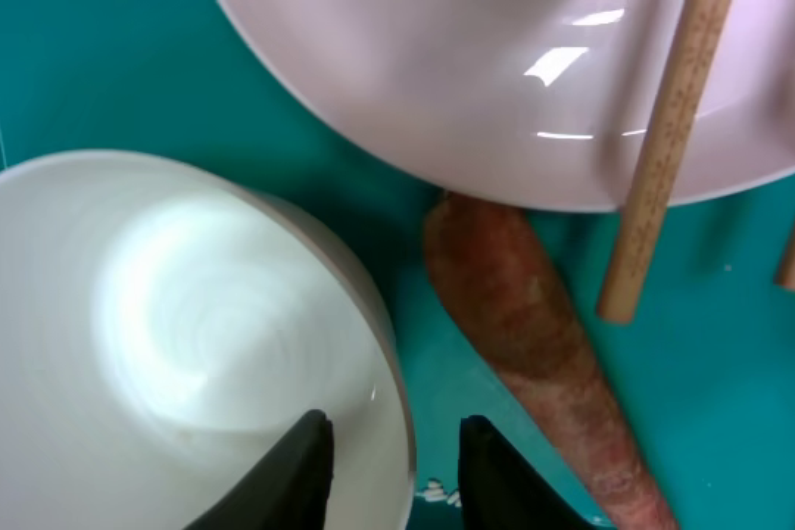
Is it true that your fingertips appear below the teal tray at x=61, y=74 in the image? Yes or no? yes
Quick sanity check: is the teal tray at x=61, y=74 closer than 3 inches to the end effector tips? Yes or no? no
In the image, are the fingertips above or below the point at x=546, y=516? above
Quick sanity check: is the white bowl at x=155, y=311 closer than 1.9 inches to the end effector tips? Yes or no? no
